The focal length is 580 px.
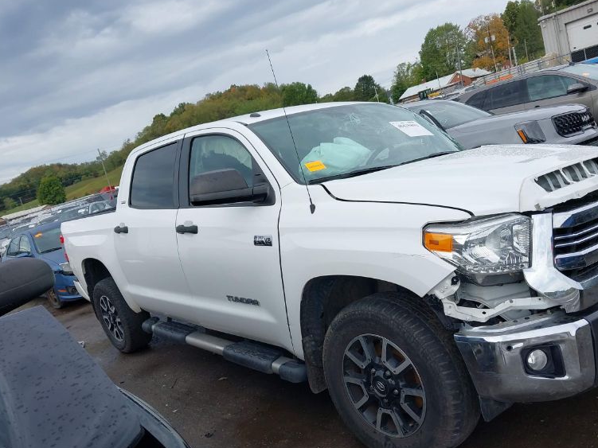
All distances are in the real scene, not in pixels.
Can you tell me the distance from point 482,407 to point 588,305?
25.1 inches

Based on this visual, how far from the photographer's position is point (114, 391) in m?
1.63

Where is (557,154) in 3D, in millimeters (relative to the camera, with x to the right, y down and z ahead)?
(1327, -355, 2992)

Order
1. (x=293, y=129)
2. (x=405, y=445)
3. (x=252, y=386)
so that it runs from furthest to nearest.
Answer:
1. (x=252, y=386)
2. (x=293, y=129)
3. (x=405, y=445)

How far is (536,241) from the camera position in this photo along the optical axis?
8.08ft

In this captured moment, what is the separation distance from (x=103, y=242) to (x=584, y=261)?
416cm

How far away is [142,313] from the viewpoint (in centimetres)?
559

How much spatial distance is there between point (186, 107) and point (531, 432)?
3.99 meters

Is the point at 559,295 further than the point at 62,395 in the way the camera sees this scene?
Yes

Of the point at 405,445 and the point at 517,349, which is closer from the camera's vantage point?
the point at 517,349

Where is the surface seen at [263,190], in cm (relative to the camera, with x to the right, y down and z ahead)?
(-21, -20, 345)

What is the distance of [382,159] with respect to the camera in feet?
12.1

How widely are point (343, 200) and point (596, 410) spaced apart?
1.82 metres

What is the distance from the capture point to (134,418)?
1553mm

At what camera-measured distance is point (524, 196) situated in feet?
8.29

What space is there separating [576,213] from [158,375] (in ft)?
13.0

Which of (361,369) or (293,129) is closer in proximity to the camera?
(361,369)

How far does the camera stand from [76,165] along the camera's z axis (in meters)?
73.1

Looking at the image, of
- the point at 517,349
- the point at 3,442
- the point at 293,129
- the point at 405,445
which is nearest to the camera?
the point at 3,442

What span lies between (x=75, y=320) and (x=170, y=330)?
4.80 meters

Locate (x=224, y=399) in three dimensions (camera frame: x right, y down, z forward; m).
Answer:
(-0.56, 1.33, 4.44)

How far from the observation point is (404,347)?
273 cm

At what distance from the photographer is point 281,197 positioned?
11.2 ft
